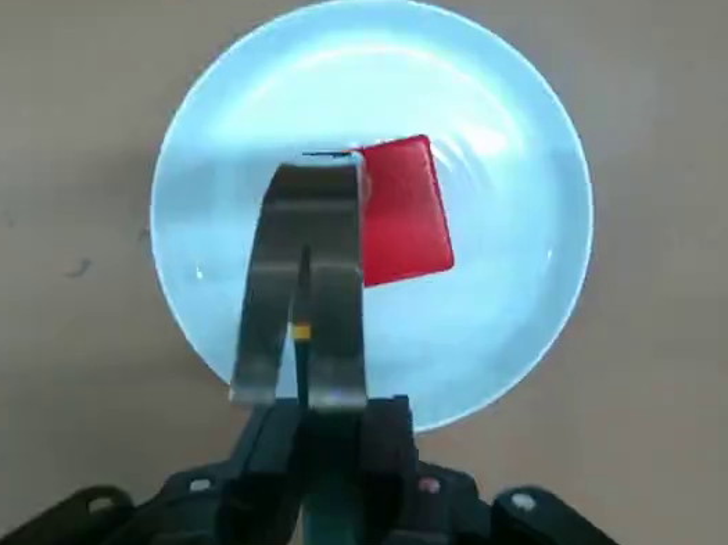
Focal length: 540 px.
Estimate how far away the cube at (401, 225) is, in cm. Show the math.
True size: about 4.8 cm
Edges: (386, 144), (411, 277)
Apparent size = sqrt((411 - 386)^2 + (277 - 144)^2) = 135 px
Depth = focal length * true size / apparent size = 540 * 4.8 / 135 = 19.2 cm
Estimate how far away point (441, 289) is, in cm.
24.7
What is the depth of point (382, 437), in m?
0.119
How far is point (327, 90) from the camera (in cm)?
23.1
